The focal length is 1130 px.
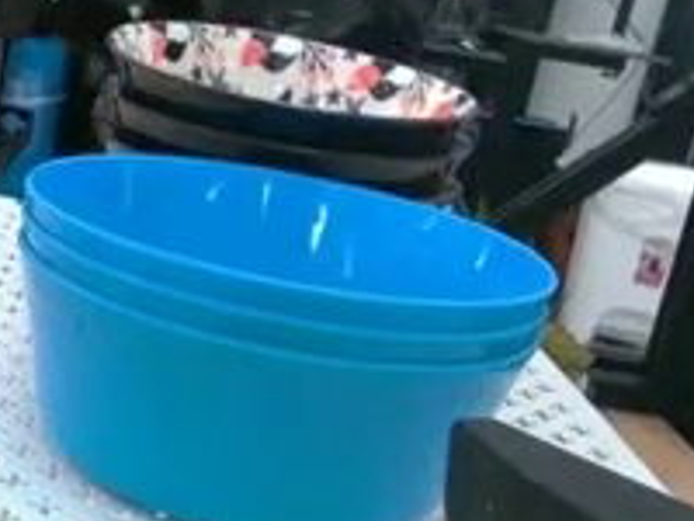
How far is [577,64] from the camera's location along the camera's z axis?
4.87 meters

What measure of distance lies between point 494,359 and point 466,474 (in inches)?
4.97

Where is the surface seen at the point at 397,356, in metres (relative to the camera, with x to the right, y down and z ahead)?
(0.008, 0.018, 0.218)

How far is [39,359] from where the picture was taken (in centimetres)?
24.6

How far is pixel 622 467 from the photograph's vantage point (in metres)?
0.32

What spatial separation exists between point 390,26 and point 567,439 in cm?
57.7

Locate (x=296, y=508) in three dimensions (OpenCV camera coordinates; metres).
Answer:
(-0.011, 0.051, 0.234)

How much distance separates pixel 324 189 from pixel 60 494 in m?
0.12

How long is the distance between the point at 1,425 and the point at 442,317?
11.0cm

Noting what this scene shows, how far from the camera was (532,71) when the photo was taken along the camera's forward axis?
4.84m

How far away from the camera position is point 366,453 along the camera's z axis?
230 mm

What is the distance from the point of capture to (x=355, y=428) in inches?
8.86

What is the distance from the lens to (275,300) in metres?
0.21

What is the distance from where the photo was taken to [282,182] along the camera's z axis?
1.047ft

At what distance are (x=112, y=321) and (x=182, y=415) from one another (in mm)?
23

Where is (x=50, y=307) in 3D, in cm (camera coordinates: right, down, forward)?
(-6.3, 1.0, 23.3)

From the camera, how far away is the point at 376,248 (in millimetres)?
313
